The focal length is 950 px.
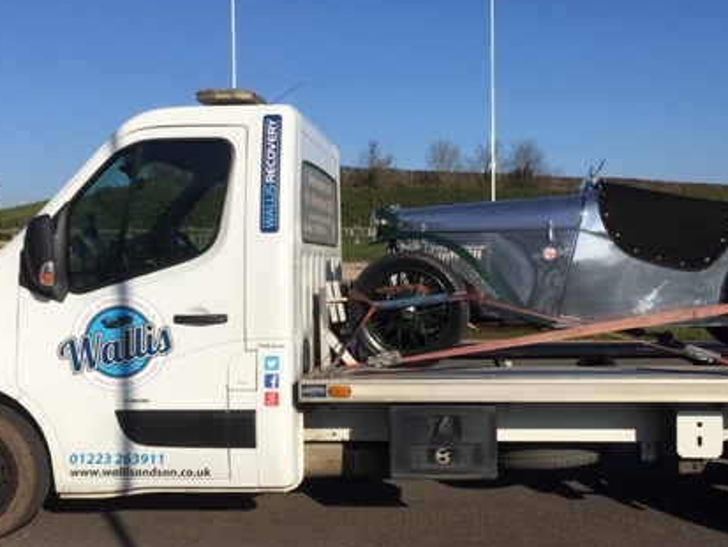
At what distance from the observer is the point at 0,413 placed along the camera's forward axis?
204 inches

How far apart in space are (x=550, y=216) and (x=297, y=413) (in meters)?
2.01

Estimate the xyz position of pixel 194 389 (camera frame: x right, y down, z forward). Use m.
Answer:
(-0.88, 0.60, 5.00)

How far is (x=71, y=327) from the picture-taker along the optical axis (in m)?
5.08

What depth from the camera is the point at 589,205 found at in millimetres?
5829

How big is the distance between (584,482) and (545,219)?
201cm

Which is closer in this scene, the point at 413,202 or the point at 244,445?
the point at 244,445

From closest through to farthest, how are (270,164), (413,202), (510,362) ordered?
(270,164)
(510,362)
(413,202)

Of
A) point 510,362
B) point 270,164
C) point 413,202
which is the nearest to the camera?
point 270,164

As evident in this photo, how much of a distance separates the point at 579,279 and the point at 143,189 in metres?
2.62

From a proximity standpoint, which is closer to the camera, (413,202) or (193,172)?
(193,172)

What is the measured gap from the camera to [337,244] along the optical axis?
21.1 feet

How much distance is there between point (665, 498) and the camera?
621 cm

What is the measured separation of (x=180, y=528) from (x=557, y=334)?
2514mm

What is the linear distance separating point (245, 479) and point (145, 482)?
55 cm

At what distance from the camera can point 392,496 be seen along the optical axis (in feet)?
20.8

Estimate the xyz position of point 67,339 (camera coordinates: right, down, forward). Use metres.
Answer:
(-1.56, 0.35, 5.07)

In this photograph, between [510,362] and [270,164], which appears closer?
[270,164]

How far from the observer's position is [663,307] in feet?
18.6

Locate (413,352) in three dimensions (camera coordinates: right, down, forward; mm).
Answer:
(305, 484, 5843)

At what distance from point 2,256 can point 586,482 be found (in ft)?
13.4

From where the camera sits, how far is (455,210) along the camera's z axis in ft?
19.9

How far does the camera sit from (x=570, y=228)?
579cm
